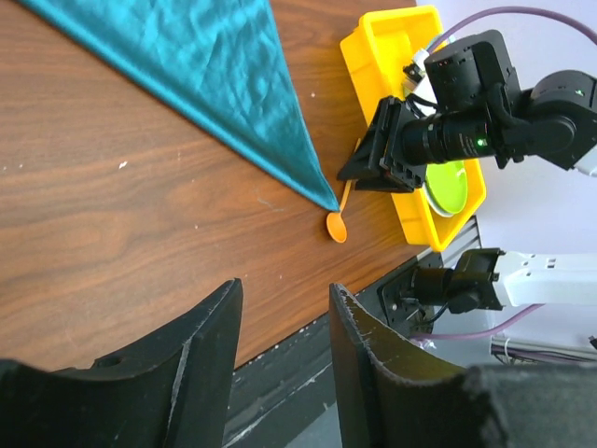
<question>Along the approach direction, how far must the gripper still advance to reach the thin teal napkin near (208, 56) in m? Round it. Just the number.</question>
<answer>0.32</answer>
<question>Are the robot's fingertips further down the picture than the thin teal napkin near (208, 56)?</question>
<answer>yes</answer>
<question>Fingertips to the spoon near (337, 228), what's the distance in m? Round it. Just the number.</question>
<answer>0.36</answer>
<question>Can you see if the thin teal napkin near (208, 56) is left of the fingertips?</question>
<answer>yes</answer>
